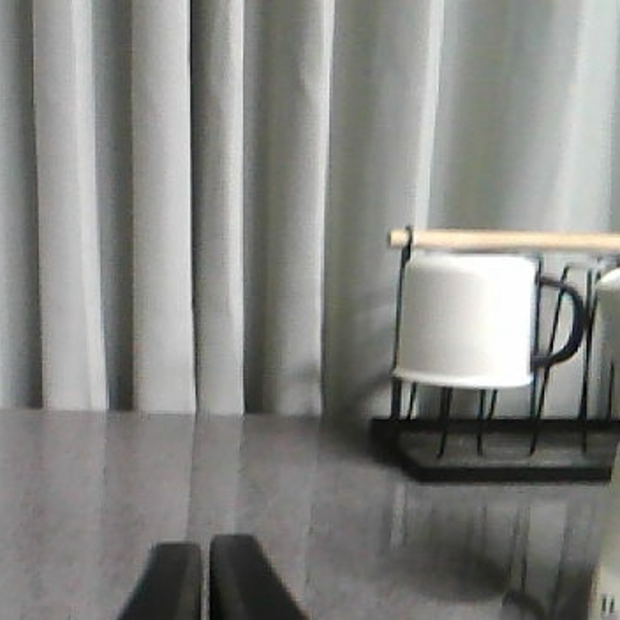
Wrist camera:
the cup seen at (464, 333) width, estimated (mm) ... 91
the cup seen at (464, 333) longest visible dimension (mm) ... 131
